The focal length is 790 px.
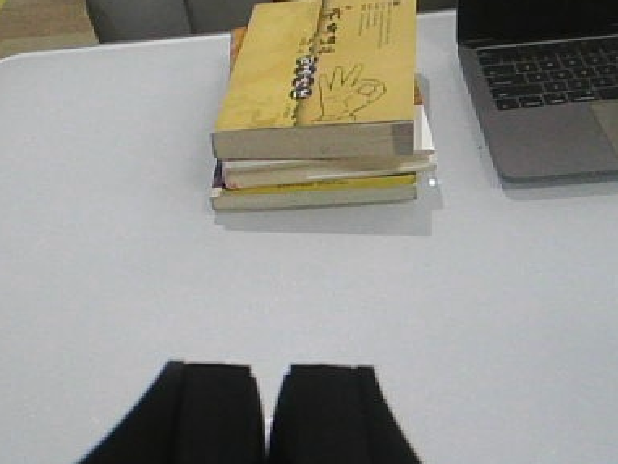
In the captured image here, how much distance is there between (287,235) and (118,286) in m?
0.125

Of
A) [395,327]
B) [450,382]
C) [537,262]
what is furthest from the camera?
[537,262]

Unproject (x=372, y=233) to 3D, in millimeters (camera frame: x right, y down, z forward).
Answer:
(45, 1, 566)

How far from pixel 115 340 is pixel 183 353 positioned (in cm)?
4.8

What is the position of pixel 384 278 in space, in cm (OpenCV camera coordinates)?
(5.0, 3.1, 53.1)

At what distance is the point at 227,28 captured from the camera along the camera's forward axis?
1.081 m

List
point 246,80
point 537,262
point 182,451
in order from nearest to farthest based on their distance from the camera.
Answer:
point 182,451, point 537,262, point 246,80

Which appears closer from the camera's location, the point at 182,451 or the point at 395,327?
the point at 182,451

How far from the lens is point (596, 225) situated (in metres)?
0.553

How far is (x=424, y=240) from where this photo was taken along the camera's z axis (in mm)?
557

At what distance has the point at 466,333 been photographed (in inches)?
19.19

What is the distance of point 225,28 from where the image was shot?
1.080 meters

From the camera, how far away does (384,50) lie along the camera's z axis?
2.055 ft

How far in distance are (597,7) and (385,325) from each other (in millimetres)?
406

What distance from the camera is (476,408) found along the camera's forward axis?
1.461ft

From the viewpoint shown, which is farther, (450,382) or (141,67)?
(141,67)

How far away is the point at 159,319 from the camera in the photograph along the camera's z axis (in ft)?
1.703

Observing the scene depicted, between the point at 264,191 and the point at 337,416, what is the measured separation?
49.3 centimetres

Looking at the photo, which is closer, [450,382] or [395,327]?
[450,382]

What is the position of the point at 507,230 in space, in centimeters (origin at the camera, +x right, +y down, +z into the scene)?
(13.7, -0.1, 55.7)

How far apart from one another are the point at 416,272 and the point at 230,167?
158 mm

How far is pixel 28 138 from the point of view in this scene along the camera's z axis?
2.321 ft

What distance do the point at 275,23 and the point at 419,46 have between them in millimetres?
156
